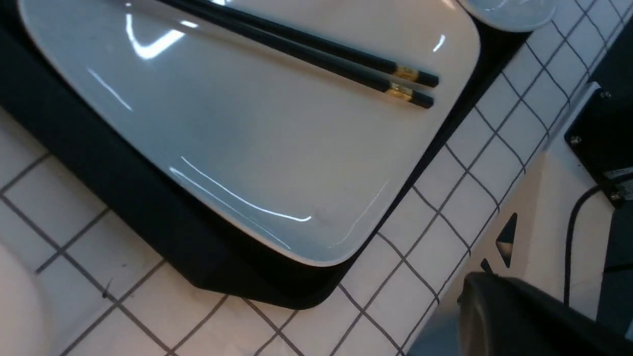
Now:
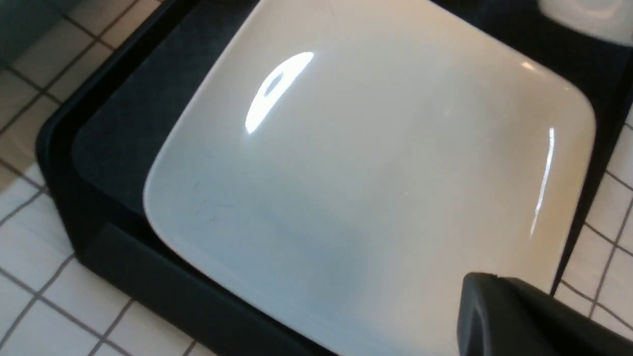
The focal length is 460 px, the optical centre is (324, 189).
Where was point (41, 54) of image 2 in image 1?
out of view
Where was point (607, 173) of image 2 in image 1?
[475, 110]
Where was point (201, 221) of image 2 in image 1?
[78, 39]
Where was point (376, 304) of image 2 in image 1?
[248, 166]
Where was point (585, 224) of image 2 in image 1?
[448, 146]
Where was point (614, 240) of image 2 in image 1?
[468, 166]
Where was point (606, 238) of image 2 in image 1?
[462, 162]
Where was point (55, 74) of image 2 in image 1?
out of view
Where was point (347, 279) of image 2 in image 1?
[224, 137]
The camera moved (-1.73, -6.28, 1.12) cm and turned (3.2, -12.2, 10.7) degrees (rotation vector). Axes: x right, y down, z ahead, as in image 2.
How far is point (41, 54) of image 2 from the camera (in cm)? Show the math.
In image 1: out of view, so can't triangulate
Estimated depth: about 27.4 cm
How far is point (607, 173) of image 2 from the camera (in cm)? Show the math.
In image 1: (475, 110)
Lens distortion: small
With the camera's turn undone = (475, 110) rotated by (-3.2, 12.2, -10.7) degrees = (573, 91)
Disparity in y = 91 - 173 = -82 px
Pixels from centre = 91 - 189 = -98 px
Depth = (focal length * move down - pixels from centre * move ahead) / disparity = (460 * (-6.28) - (-98) * 1.12) / (-82) = (-2888.8 - (-109.76)) / (-82) = -2779.04 / (-82) = 33.9 cm
